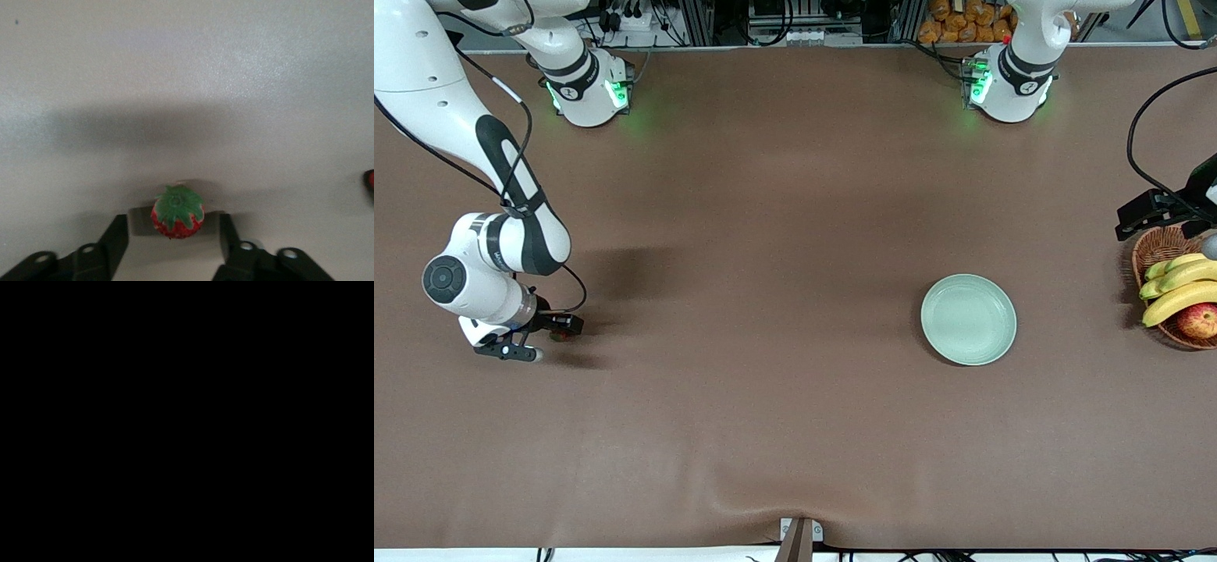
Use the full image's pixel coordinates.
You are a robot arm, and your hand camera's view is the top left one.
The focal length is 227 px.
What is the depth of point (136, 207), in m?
0.154
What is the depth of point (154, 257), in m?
0.161
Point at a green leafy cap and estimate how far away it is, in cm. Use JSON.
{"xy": [178, 215], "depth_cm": 13.2}
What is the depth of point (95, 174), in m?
0.150
